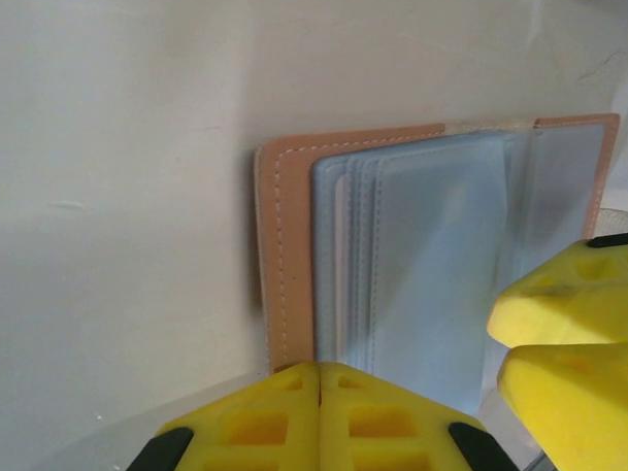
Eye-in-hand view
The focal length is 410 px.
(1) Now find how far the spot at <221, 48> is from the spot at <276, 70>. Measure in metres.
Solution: 0.012 metres.
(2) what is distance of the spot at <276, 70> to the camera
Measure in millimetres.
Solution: 78 millimetres.
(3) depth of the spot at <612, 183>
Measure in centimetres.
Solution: 20.2 centimetres.
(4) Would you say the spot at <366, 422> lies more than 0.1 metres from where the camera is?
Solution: No.
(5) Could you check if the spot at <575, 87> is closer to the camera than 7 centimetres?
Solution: No.
